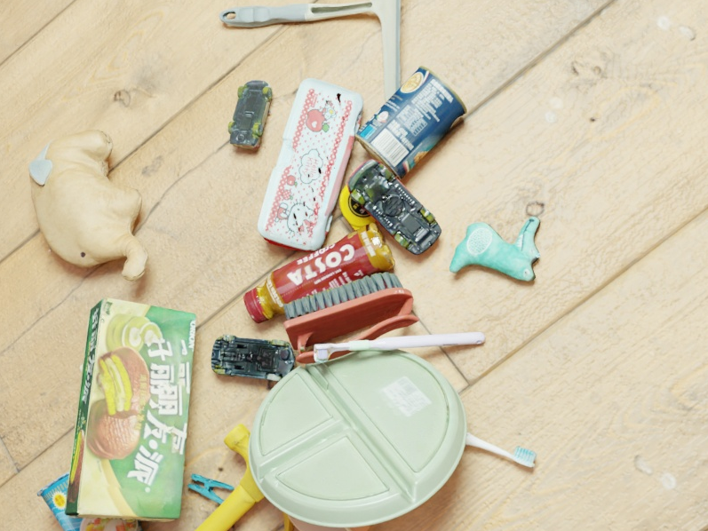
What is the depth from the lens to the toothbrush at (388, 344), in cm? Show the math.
Opposite edges: (313, 354), (484, 334)
Real size across the view ≈ 18.5 cm
Size in pixels = √((484 - 313)² + (354 - 334)²) = 172 px
Focal length ≈ 820 px
Distance from the camera = focal length · real size / size in pixels = 820 · 18.5 / 172 = 88.2 cm
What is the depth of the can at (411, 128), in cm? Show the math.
Opposite edges: (447, 85), (377, 158)
Real size across the view ≈ 11.5 cm
Size in pixels = √((447 - 377)² + (158 - 85)²) = 101 px
Distance from the camera = focal length · real size / size in pixels = 820 · 11.5 / 101 = 93.4 cm
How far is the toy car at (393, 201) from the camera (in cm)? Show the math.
Opposite edges: (352, 174), (435, 242)
Real size across the view ≈ 11.9 cm
Size in pixels = √((435 - 352)² + (242 - 174)²) = 107 px
Distance from the camera = focal length · real size / size in pixels = 820 · 11.9 / 107 = 91.2 cm
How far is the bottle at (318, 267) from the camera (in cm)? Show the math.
Opposite edges: (245, 306), (387, 243)
Real size across the view ≈ 17.8 cm
Size in pixels = √((387 - 245)² + (306 - 243)²) = 155 px
Distance from the camera = focal length · real size / size in pixels = 820 · 17.8 / 155 = 94.2 cm
